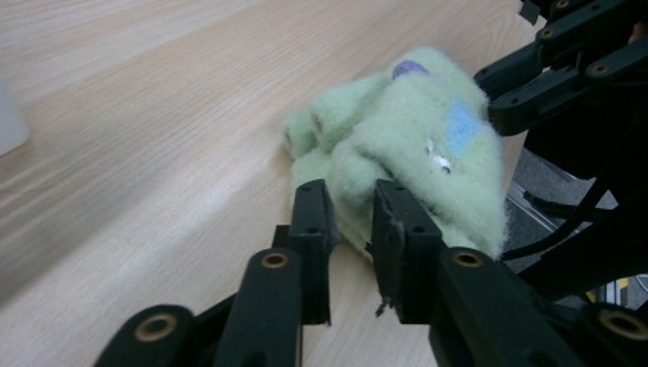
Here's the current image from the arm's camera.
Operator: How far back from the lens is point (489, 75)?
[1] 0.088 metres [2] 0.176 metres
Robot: [2] 0.176 metres
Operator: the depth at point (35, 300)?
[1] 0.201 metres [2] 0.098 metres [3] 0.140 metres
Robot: [2] 0.098 metres
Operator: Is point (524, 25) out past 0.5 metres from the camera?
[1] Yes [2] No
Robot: [2] No
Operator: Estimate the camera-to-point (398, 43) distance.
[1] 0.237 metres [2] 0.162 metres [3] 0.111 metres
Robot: [1] 0.237 metres
